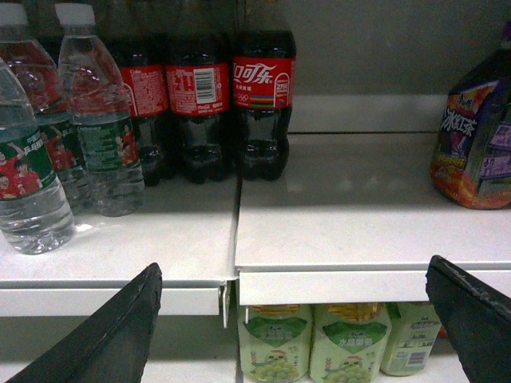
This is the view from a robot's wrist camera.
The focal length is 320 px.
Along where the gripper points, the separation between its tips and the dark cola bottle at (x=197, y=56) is 32 cm.
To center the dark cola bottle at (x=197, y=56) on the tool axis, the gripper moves 9 cm left and 3 cm up.
